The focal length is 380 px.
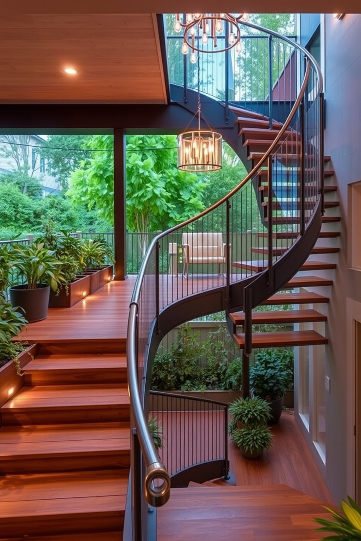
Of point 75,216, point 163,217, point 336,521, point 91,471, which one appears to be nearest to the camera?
point 91,471

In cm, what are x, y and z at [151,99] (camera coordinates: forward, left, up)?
(574, 45, 261)

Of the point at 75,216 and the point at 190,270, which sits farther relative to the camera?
the point at 75,216

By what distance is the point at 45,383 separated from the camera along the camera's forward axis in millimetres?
3008

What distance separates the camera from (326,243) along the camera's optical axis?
4910mm

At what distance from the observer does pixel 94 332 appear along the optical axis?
3510 mm

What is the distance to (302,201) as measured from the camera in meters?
3.65

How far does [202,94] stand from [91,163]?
19.9 ft

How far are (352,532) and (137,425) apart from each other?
1558 millimetres

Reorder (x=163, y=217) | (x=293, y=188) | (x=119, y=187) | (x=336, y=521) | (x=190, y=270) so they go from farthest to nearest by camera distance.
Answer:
(x=163, y=217)
(x=190, y=270)
(x=119, y=187)
(x=293, y=188)
(x=336, y=521)

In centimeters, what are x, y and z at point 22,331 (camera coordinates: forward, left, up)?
(358, 150, -58)

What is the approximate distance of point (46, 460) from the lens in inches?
94.3

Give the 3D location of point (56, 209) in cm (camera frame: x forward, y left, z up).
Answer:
(1355, 445, 218)

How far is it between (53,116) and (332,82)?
13.6ft

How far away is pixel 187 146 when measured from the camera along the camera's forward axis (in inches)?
176

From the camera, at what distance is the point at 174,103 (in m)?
5.98

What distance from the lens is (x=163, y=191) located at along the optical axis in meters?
10.3

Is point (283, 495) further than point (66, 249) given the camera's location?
No

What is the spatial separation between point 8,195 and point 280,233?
11.7 meters

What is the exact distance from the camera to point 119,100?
5.79 metres

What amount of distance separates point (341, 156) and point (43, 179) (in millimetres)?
12581

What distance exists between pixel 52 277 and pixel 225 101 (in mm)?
3972

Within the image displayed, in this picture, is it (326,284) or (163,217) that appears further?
(163,217)
